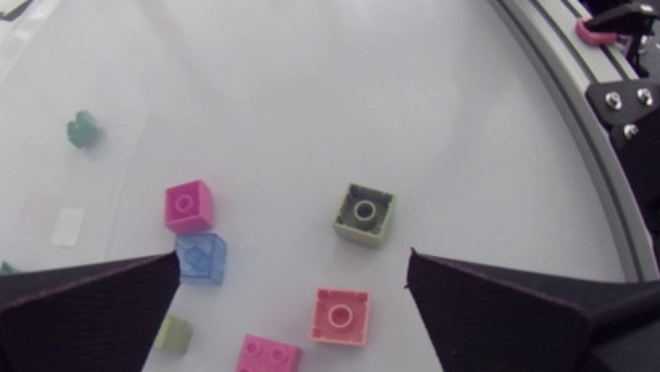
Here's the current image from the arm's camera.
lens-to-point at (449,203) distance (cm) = 24
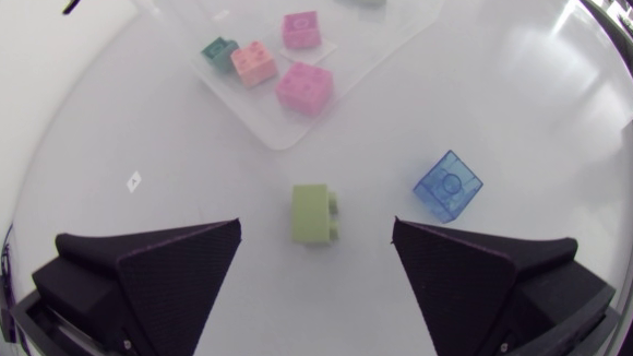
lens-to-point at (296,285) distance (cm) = 15
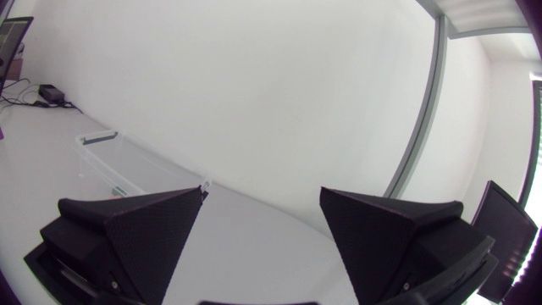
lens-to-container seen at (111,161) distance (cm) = 52
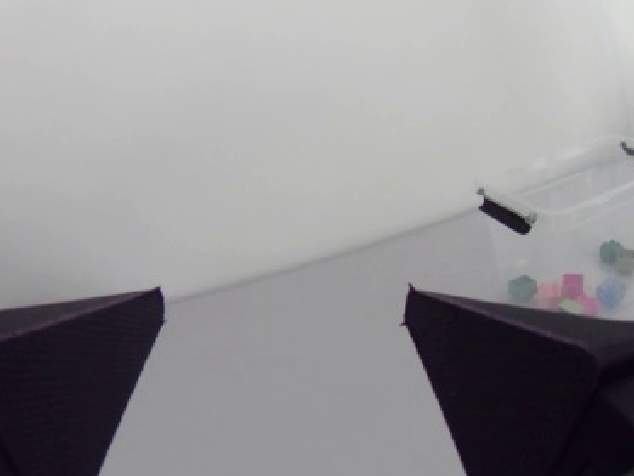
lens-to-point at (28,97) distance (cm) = 60
